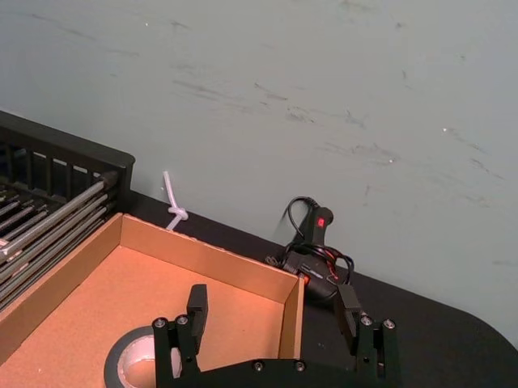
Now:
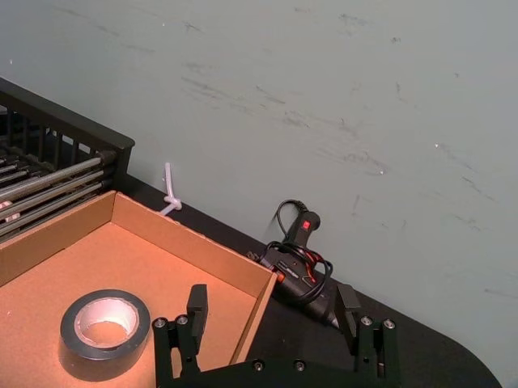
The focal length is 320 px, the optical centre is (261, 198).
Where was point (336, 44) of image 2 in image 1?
[338, 34]
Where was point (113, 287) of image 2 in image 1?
[143, 320]
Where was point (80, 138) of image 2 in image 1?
[74, 161]
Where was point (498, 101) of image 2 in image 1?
[505, 80]
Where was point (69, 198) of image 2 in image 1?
[76, 231]
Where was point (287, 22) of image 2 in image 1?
[284, 13]
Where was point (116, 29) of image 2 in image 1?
[92, 32]
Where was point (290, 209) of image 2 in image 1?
[299, 205]
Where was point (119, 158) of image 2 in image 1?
[122, 178]
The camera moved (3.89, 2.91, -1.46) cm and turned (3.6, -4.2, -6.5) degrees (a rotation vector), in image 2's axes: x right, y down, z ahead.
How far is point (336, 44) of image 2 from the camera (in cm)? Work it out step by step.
Match in image 1: (338, 34)
Lens distortion: small
Without the rotation = (338, 34) rotated by (-3.6, 4.2, 6.5) degrees = (378, 66)
Disparity in x = 378 - 336 = 42 px
Pixels from centre = 378 - 261 = 117 px
Depth = (focal length * move right - pixels from centre * move ahead) / disparity = (320 * 3.89 - 117 * (-1.46)) / 42 = (1244.8 - (-170.82)) / 42 = 1415.62 / 42 = 33.7 cm
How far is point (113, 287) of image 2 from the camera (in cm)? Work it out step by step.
Match in image 1: (143, 320)
Lens distortion: small
Without the rotation = (143, 320) rotated by (-3.6, 4.2, 6.5) degrees = (152, 327)
Disparity in y = 327 - 287 = 40 px
Pixels from centre = 327 - 198 = 129 px
Depth = (focal length * move down - pixels from centre * move ahead) / disparity = (320 * 2.91 - 129 * (-1.46)) / 40 = (931.2 - (-188.34)) / 40 = 1119.54 / 40 = 28.0 cm
